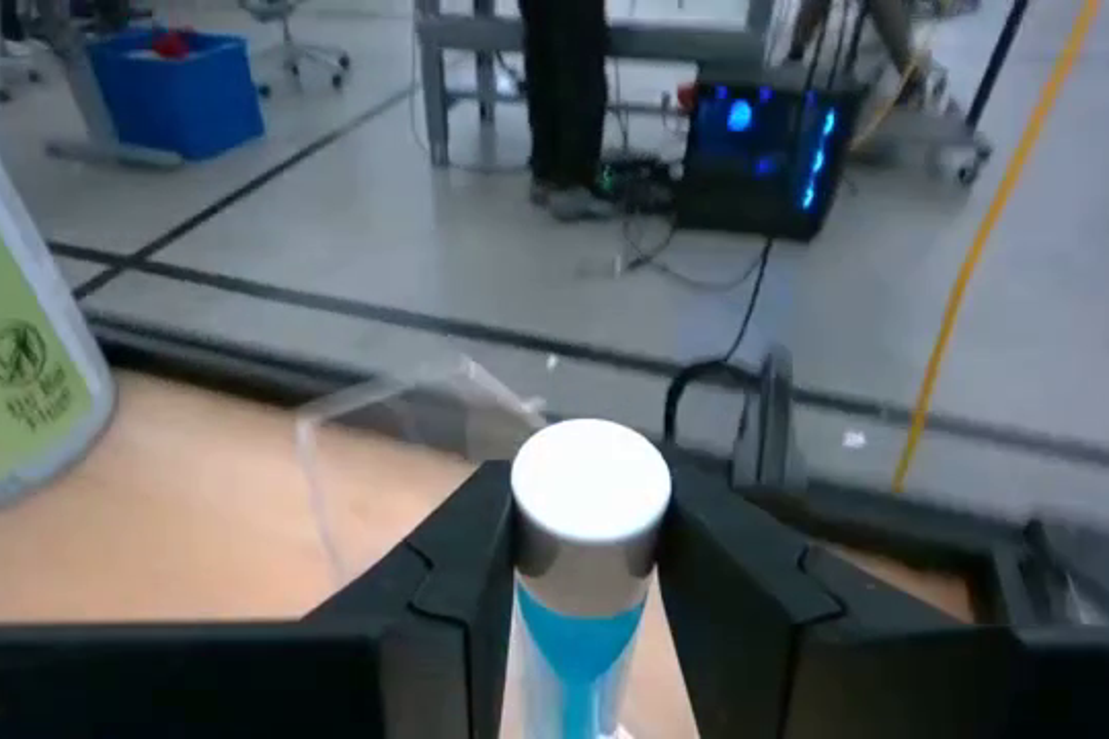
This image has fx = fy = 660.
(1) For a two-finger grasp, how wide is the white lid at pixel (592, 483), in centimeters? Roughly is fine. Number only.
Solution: 2
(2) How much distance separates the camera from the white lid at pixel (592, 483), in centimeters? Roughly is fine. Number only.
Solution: 10
